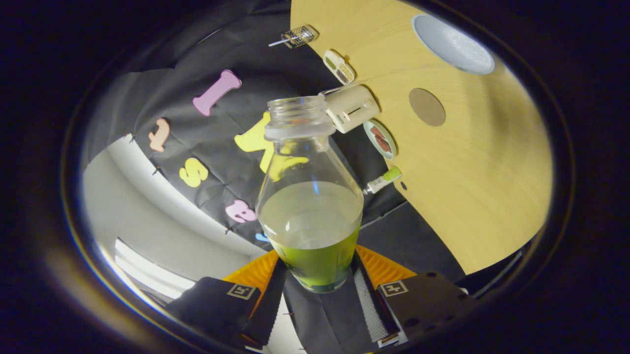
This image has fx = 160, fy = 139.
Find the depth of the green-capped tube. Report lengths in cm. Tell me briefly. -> Approximately 66.3 centimetres.
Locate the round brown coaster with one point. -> [426, 107]
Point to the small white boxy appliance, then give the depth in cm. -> [351, 108], 39.7 centimetres
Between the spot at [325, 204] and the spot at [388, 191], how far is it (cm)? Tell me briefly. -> Roughly 106.4 centimetres in a straight line.
